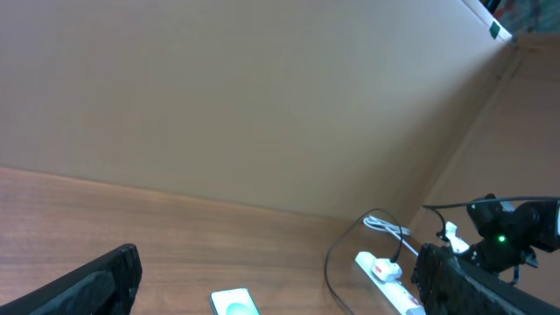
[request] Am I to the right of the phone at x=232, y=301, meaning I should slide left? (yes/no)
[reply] yes
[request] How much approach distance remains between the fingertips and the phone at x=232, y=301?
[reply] 0.230m
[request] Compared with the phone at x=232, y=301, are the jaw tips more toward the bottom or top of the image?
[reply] top
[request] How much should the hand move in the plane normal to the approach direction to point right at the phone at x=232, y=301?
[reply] 0.076m to the left, then 0.326m down
